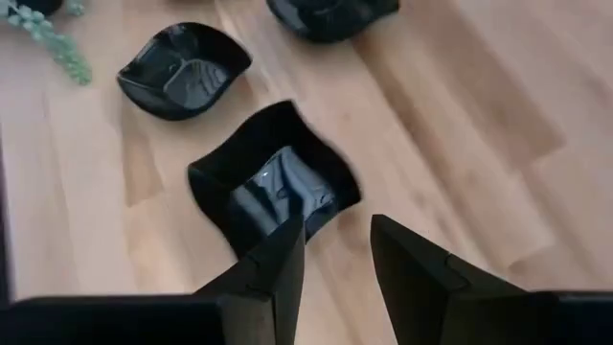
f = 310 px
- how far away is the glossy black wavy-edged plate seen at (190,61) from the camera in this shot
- 0.251 m
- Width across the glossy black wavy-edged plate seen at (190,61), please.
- 0.084 m
